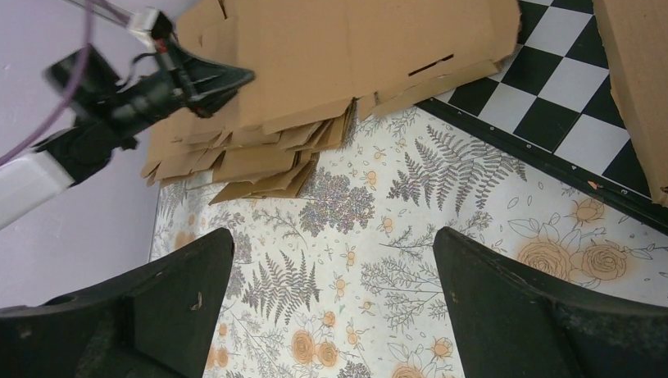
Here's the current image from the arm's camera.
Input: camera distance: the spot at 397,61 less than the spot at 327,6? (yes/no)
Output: Yes.
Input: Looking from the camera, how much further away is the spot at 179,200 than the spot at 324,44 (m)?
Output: 0.248 meters.
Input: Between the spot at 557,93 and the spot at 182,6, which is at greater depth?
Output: The spot at 182,6.
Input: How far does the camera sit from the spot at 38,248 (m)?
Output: 0.684 meters.
